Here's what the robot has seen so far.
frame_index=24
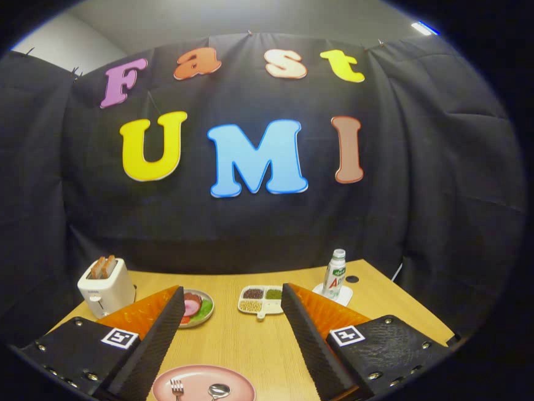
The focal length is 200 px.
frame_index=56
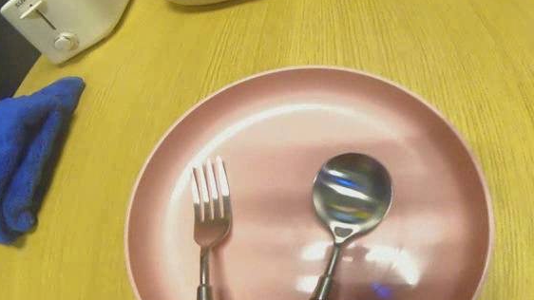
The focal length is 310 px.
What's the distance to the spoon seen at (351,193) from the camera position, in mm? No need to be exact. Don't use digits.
One hundred sixty millimetres.

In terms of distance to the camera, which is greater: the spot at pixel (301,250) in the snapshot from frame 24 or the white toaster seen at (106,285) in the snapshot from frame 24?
The spot at pixel (301,250) in the snapshot from frame 24.

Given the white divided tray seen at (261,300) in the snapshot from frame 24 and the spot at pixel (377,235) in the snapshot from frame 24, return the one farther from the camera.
The spot at pixel (377,235) in the snapshot from frame 24.

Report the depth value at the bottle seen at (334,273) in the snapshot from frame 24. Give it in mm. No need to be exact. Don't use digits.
Five hundred forty millimetres.

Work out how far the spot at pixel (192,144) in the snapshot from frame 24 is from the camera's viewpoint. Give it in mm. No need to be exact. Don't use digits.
Six hundred twenty-six millimetres.

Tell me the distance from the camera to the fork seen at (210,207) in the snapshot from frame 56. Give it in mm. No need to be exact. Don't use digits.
One hundred eighty millimetres.

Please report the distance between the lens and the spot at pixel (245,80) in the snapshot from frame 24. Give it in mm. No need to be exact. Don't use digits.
Five hundred ninety-six millimetres.

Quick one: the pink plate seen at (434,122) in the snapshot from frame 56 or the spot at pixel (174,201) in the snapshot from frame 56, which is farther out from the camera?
The spot at pixel (174,201) in the snapshot from frame 56.

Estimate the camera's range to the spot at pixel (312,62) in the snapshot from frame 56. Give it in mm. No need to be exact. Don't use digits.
Two hundred thirty-two millimetres.

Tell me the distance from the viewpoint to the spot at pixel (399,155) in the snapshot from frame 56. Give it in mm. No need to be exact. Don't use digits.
One hundred sixty-five millimetres.

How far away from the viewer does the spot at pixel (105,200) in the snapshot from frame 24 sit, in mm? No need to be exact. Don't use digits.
Six hundred fifteen millimetres.

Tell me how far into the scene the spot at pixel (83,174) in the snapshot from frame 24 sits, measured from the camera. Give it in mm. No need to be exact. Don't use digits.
Five hundred seventy-two millimetres.

